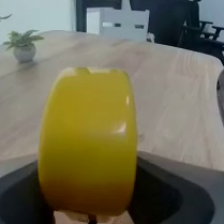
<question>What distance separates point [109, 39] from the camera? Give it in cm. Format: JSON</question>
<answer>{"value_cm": 61.4}</answer>
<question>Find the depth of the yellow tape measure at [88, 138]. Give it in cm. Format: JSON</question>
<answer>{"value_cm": 7.0}</answer>
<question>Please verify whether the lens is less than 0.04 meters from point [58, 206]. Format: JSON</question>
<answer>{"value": false}</answer>
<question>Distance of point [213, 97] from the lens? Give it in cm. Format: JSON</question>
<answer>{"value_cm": 29.8}</answer>
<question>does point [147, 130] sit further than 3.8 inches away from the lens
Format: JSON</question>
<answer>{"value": true}</answer>
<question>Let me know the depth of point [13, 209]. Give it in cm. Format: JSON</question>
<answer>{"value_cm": 5.6}</answer>
